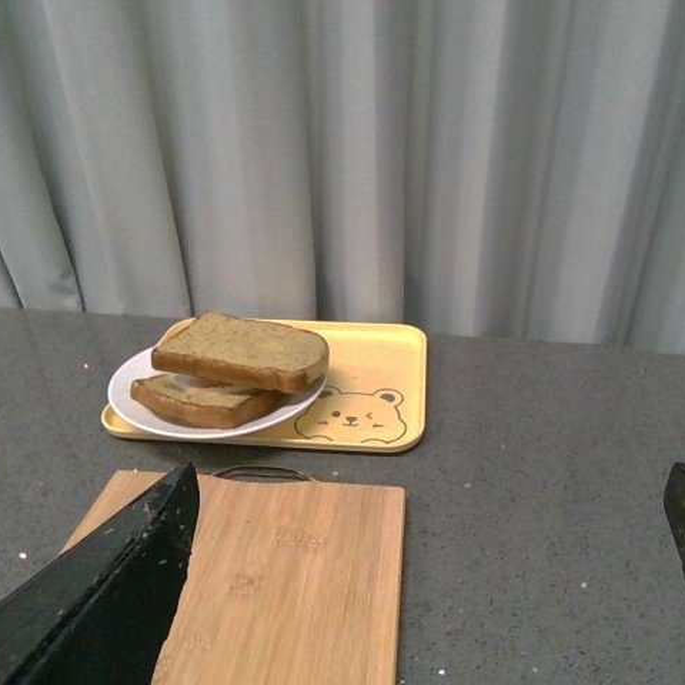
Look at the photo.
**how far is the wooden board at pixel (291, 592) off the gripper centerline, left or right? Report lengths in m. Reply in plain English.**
It's 0.062 m to the left.

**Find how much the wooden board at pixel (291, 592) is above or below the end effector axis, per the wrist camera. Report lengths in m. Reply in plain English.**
0.254 m down.

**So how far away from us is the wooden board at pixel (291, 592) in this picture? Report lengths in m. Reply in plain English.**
I'd say 0.371 m.

